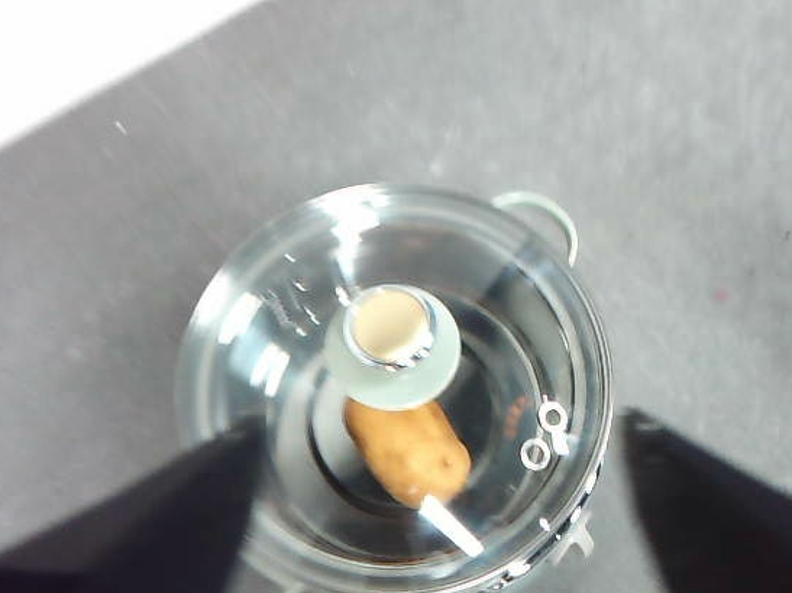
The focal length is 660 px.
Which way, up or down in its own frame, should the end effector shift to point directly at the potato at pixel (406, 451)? down
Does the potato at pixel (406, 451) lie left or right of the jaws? left
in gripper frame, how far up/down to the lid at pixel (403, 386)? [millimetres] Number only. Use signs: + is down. 85
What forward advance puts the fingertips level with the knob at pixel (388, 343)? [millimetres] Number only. 189
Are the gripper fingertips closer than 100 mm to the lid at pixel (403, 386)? no
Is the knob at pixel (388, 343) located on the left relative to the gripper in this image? yes
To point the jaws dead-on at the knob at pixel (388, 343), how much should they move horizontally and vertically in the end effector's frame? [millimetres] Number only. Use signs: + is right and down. -27, 62
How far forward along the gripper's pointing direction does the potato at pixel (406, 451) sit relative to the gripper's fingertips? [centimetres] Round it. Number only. 23
